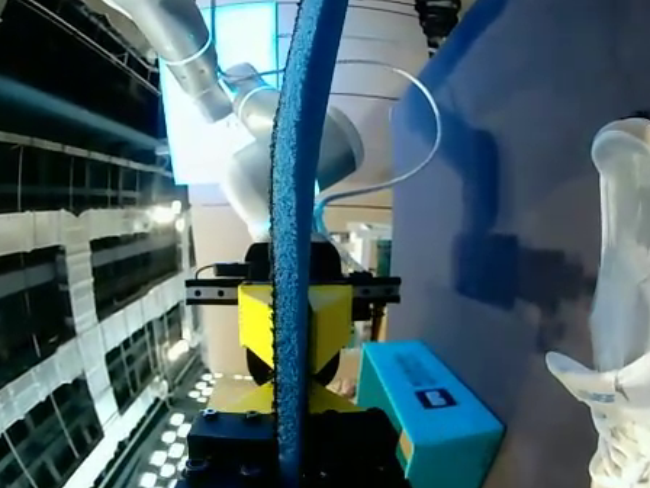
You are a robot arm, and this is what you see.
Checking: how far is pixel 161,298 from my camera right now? About 608 centimeters.
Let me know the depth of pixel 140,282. About 570 centimeters.
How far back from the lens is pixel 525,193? About 33 centimeters.
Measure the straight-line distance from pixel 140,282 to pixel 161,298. About 64 centimeters.
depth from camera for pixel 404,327 About 79 centimeters.
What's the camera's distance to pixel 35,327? About 298 centimeters.
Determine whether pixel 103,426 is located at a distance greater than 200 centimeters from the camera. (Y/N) Y.
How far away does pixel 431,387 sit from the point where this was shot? About 44 centimeters.
